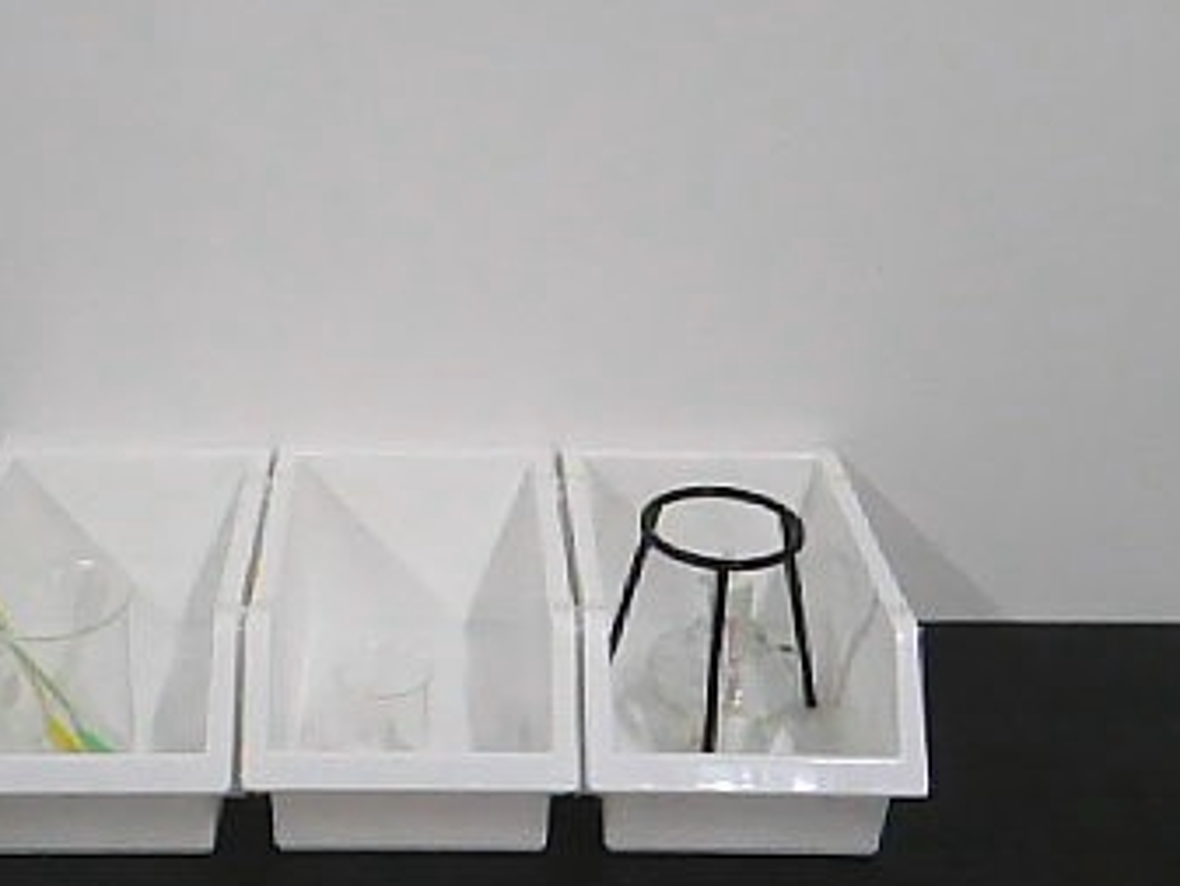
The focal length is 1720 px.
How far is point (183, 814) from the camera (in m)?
0.805
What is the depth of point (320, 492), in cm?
96.7
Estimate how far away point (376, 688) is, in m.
0.925
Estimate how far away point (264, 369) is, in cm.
95.2
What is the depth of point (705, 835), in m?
0.813
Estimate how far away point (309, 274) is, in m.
0.927
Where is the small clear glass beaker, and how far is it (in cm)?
(386, 684), 92.9 cm
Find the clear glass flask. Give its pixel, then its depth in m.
(751, 639), 0.866 m
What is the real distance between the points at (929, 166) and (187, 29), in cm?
39.0
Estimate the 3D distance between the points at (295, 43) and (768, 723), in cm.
42.8
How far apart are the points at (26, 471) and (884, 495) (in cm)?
48.3
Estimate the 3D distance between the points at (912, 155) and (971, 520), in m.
0.220
